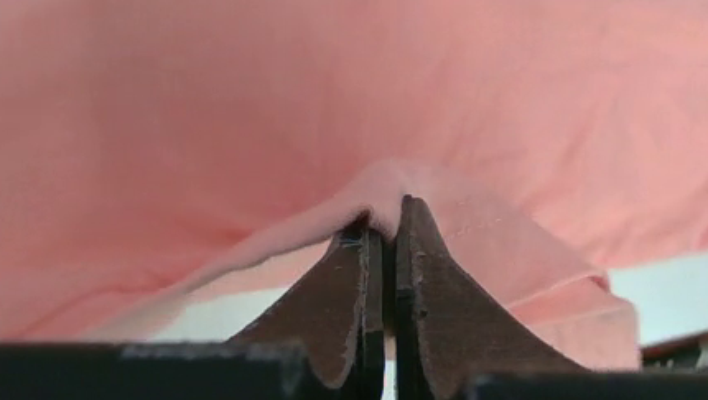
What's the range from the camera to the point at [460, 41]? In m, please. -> 0.280
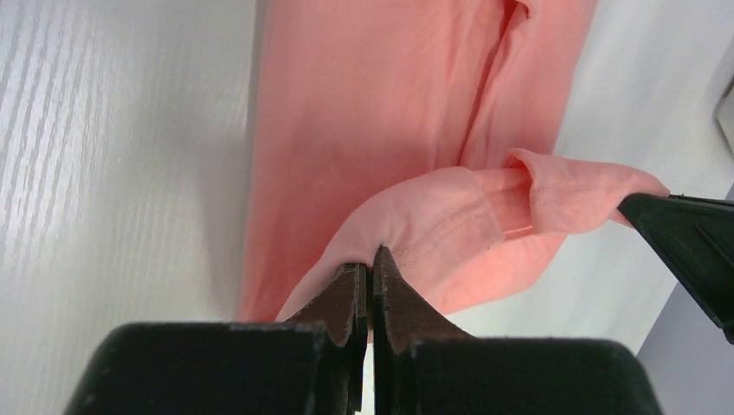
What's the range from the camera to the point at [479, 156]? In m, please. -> 0.250
